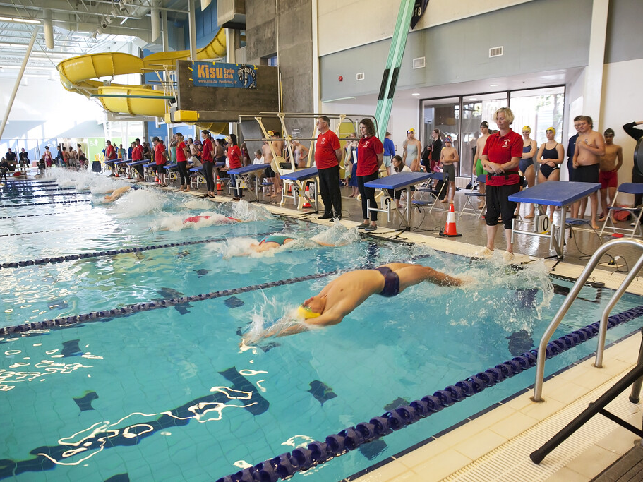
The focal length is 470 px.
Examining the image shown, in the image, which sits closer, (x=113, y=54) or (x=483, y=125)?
(x=483, y=125)

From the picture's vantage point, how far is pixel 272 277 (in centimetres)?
475

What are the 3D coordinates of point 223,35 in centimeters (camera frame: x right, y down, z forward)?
(-394, -824, 1866)

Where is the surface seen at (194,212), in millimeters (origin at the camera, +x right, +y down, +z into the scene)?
(-2580, -573, 9420)

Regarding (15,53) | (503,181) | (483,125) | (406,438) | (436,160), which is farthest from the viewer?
(15,53)

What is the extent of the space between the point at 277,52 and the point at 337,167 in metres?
9.11

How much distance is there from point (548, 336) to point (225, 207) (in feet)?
28.1

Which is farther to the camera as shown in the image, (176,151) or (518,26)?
(176,151)

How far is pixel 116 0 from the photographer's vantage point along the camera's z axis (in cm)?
2143

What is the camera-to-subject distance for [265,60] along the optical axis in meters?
16.1

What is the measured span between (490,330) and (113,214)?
27.1 feet

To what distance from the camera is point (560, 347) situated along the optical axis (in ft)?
9.05

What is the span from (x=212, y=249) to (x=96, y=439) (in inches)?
153

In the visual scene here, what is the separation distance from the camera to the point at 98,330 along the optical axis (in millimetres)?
3469

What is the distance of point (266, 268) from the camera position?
5.08m

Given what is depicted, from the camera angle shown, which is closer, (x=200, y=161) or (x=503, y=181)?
(x=503, y=181)

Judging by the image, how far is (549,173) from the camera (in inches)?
279

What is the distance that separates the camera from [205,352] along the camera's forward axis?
3.10 meters

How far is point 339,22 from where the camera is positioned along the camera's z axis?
12.3m

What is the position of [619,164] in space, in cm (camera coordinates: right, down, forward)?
(423, -109, 669)

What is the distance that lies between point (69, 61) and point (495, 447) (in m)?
20.3

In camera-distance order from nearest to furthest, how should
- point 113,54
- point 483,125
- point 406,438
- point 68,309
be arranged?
point 406,438
point 68,309
point 483,125
point 113,54

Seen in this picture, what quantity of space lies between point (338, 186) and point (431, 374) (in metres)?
5.14
